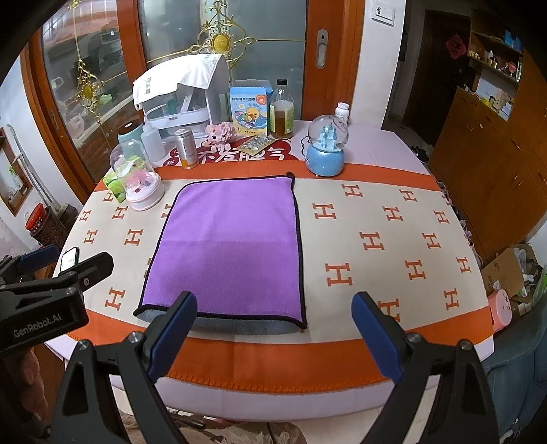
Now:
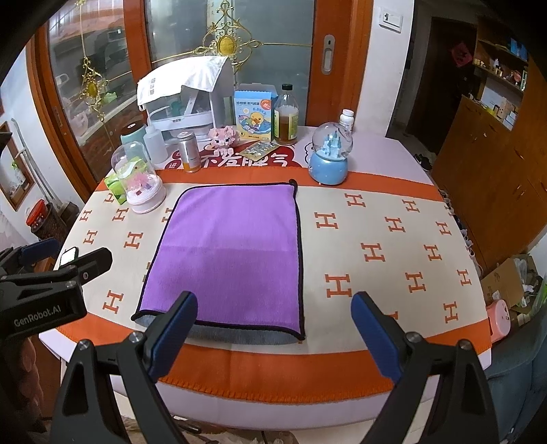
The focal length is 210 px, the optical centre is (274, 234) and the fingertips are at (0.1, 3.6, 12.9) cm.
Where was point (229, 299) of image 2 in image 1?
[231, 291]
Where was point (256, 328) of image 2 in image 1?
[259, 318]
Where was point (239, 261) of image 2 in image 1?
[239, 253]
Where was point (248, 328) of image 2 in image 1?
[250, 318]
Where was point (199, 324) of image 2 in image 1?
[201, 316]
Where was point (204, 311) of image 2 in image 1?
[206, 304]
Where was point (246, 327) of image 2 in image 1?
[248, 318]
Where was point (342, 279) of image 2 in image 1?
[342, 268]
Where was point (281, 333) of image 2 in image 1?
[283, 322]
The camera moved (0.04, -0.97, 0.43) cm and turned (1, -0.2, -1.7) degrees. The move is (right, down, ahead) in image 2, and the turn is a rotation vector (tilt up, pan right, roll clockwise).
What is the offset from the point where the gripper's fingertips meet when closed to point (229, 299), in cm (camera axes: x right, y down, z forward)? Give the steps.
In image 1: (231, 291)
Lens distortion: small
With the camera's turn undone = (231, 291) rotated by (-1, 0.2, 1.7) degrees = (230, 294)
Disparity in y = 294 − 299 = -5 px, too small to triangulate
Estimated depth ≈ 33.3 cm
Right of the camera ≈ -7.4 cm
Down from the camera ≈ 10.8 cm
Offset = (right, down, depth) − fingertips = (-7.4, 10.8, 33.3) − (0.1, 3.6, 12.9) = (-7.5, 7.2, 20.4) cm
Between the fingers? no
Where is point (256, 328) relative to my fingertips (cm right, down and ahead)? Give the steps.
In image 1: (259, 318)
Lens distortion: small
With the camera's turn undone = (259, 318) rotated by (-1, 0.2, 1.7) degrees = (257, 322)
Disparity in y = 322 − 328 = -6 px, too small to triangulate
Estimated depth ≈ 28.7 cm
Right of the camera ≈ -2.6 cm
Down from the camera ≈ 13.9 cm
Offset = (right, down, depth) − fingertips = (-2.6, 13.9, 28.7) − (0.1, 3.6, 12.9) = (-2.7, 10.3, 15.8) cm
Between the fingers? no
